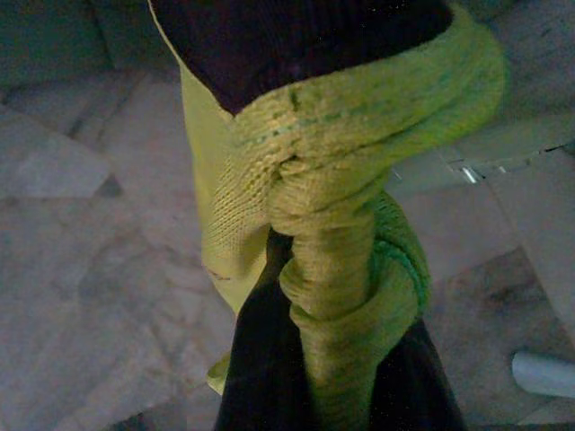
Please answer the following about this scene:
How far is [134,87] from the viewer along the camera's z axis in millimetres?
788

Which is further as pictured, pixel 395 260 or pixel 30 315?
pixel 30 315

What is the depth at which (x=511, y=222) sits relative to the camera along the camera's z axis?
867 mm

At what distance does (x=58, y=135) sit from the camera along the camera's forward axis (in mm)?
719

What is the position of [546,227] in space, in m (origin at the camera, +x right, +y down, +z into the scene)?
(0.632, 0.031, 0.884)

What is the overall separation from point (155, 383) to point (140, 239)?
0.26 m

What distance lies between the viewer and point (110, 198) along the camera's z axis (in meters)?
0.69

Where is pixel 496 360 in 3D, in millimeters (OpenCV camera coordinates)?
(424, 297, 736)

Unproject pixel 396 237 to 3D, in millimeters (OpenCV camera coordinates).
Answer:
(18, 4, 61)

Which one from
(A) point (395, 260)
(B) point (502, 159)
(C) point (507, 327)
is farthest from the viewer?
(C) point (507, 327)

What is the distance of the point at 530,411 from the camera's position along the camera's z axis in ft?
2.37

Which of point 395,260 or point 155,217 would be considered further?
point 155,217

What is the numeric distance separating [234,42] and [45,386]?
2.370ft

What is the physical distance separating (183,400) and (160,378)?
0.05 meters

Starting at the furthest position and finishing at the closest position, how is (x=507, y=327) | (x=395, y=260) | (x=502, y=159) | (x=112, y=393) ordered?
(x=507, y=327), (x=112, y=393), (x=502, y=159), (x=395, y=260)

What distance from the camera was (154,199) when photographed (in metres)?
0.71

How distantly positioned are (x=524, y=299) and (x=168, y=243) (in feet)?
2.50

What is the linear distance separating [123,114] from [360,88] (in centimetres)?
81.4

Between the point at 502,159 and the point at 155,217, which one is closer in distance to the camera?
the point at 502,159

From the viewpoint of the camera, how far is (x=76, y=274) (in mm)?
644

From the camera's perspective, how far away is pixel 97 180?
70.2 centimetres

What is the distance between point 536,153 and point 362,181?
22.4cm

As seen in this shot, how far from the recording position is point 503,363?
736 millimetres
